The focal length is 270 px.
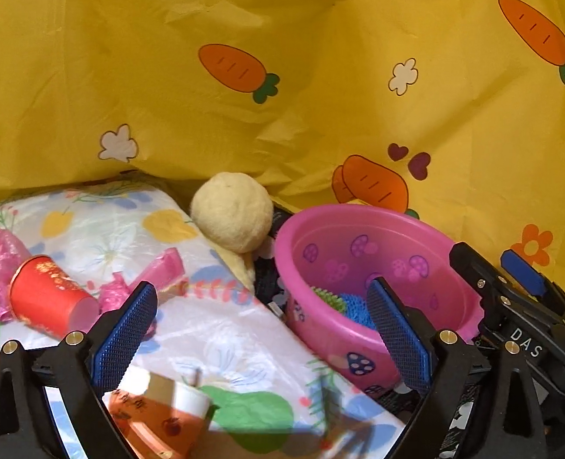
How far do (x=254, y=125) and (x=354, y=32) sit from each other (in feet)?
0.924

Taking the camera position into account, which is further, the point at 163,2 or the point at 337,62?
the point at 337,62

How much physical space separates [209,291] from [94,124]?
0.881ft

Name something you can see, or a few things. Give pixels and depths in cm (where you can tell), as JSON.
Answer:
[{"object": "yellow carrot-print cloth", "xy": [265, 64], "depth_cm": 42.7}, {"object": "blue foam net", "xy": [352, 308]}, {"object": "green foam net", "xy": [326, 299]}, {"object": "orange apple-print cup", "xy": [161, 421], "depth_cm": 11.0}, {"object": "pink basin", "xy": [357, 351]}, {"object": "red paper cup", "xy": [48, 299], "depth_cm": 15.6}]

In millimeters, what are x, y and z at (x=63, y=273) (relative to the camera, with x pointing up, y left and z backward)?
(-48, 210, -190)

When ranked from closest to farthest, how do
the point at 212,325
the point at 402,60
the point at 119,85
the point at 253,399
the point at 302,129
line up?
the point at 253,399
the point at 212,325
the point at 119,85
the point at 402,60
the point at 302,129

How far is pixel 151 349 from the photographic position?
0.665ft

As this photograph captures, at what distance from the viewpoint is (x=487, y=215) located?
0.336 m

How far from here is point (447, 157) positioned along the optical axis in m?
0.364

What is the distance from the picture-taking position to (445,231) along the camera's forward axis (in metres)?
0.404

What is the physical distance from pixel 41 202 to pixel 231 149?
37.8 centimetres

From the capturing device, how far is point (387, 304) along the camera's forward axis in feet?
0.317

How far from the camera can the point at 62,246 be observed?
0.261 metres

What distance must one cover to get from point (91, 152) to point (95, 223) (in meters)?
0.103

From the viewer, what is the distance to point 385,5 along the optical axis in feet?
1.038

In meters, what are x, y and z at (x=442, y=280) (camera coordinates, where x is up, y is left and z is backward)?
(-0.069, -0.210, -0.296)

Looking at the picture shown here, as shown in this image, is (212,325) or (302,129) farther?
(302,129)

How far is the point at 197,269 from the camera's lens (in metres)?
0.299
